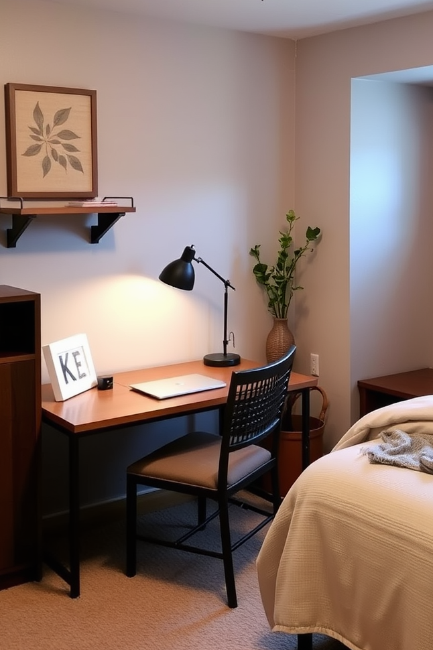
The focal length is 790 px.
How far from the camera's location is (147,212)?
3.72m

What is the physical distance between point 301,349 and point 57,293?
141 centimetres

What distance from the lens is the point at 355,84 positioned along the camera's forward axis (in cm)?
380

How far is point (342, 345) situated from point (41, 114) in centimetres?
183

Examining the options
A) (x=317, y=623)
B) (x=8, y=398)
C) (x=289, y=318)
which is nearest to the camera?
(x=317, y=623)

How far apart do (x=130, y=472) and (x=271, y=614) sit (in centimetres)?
83

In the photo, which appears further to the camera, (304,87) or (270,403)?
(304,87)

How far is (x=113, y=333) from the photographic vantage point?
12.1 feet

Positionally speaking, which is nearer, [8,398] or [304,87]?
[8,398]

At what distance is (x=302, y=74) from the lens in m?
4.08

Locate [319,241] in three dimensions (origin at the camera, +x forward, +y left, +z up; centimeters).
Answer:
(406, -54, 44)

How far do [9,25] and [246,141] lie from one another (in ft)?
4.33

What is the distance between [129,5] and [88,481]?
7.06 feet

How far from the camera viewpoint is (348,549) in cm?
239

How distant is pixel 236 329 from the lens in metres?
4.12

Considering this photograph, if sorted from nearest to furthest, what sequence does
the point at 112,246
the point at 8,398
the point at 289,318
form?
the point at 8,398, the point at 112,246, the point at 289,318

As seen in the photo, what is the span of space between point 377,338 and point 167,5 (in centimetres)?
193

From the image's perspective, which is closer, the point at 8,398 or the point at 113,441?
the point at 8,398

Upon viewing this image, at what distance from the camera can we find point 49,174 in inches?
133

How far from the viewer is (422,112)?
4.07 meters

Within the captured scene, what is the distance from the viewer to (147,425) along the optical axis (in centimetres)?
386

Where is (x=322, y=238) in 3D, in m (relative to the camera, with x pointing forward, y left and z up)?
(4.04, -0.55, 0.45)

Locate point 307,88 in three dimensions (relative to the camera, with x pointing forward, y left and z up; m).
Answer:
(4.06, -0.48, 1.25)
